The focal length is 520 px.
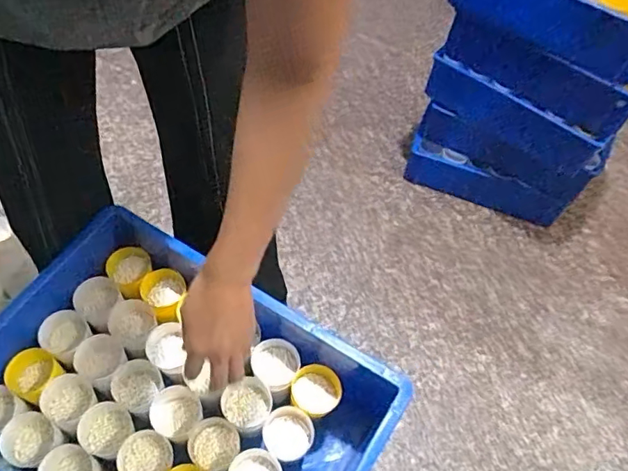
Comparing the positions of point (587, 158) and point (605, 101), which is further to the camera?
point (587, 158)

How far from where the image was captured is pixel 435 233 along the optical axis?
1.305m

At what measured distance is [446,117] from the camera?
1260 millimetres

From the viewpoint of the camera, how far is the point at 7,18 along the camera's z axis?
1.442 feet

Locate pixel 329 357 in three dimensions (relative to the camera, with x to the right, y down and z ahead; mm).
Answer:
(19, 158, 660)

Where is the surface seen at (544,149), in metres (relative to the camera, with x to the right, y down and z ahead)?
(0.485, -0.178, 1.156)

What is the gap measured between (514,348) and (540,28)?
632 millimetres

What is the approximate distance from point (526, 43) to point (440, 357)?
638 mm

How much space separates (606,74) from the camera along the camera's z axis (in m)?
0.994

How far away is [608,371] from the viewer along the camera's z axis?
1109 millimetres

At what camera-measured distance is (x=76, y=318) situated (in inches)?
27.24

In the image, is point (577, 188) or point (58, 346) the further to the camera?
point (577, 188)

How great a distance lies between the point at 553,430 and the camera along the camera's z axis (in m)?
1.026

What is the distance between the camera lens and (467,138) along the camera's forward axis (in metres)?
1.260

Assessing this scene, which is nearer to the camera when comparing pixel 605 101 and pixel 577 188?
pixel 605 101

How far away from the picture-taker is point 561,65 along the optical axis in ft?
3.361

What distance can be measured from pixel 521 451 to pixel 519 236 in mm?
533

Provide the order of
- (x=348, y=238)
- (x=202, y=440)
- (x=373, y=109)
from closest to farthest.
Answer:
(x=202, y=440) < (x=348, y=238) < (x=373, y=109)

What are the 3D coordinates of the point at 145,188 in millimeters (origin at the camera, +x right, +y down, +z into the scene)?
(-425, -115, 1289)

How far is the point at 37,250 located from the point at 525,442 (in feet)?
3.034

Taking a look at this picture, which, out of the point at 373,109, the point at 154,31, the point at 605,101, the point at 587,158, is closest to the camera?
the point at 154,31

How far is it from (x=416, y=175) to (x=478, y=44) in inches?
14.79

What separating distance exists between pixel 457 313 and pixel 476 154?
38.4 centimetres
